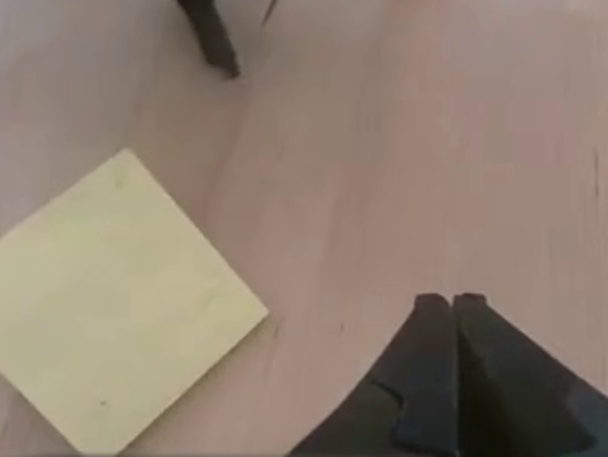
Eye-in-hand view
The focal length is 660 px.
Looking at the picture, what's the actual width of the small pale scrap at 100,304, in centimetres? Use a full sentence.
The breadth of the small pale scrap at 100,304 is about 7.4cm.
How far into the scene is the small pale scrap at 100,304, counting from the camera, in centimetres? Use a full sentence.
The estimated depth of the small pale scrap at 100,304 from the camera is 21.4cm.
